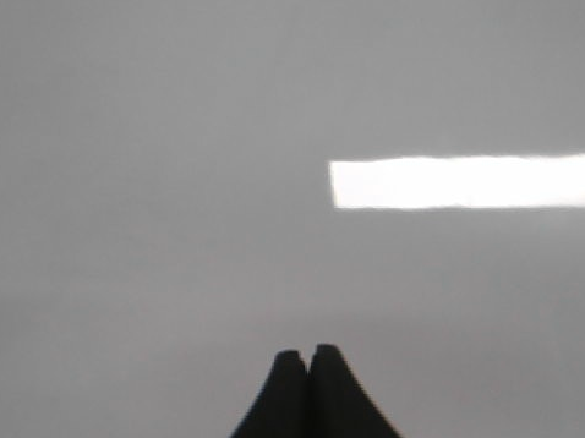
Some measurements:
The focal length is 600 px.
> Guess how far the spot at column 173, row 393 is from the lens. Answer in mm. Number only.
198
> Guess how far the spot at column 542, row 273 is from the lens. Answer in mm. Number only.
192
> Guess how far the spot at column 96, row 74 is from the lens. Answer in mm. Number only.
260
